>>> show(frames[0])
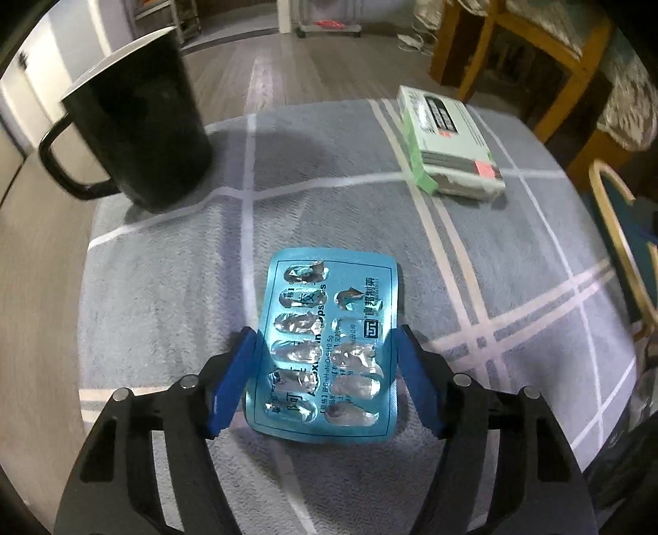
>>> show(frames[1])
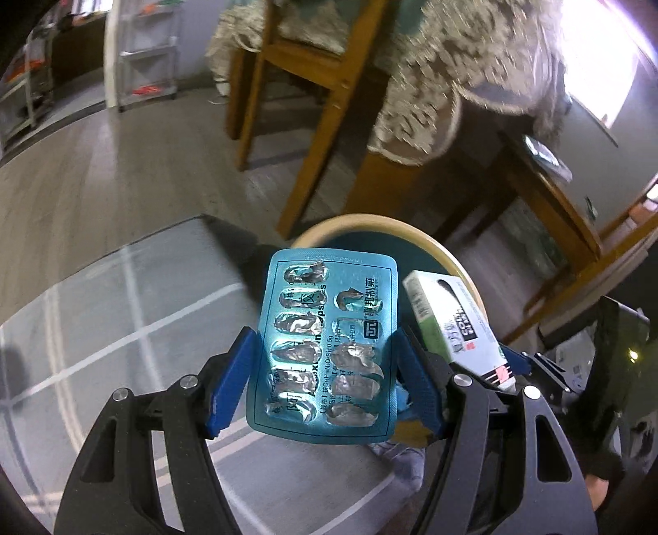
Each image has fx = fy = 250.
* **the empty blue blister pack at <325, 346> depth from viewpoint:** 11.0 centimeters.
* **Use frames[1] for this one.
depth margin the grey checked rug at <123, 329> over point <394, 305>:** 6.2 centimeters.
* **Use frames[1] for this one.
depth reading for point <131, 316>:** 19.2 centimeters.
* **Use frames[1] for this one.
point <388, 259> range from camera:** 13.3 centimeters.
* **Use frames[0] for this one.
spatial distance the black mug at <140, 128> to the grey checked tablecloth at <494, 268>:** 23.0 centimeters.
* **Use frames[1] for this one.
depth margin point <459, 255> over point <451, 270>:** 45.5 centimeters.
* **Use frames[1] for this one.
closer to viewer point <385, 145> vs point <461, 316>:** Point <461, 316>.
